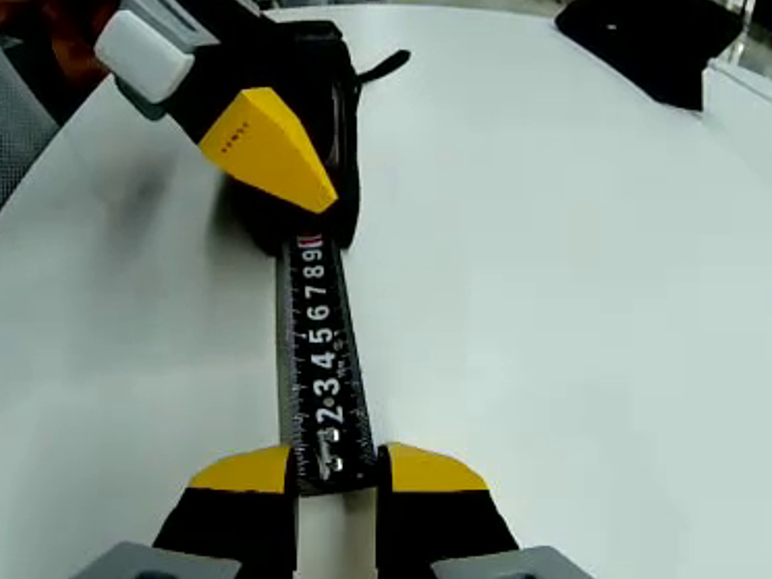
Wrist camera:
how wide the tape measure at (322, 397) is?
~23 millimeters
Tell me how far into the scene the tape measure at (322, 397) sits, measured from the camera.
~121 millimeters
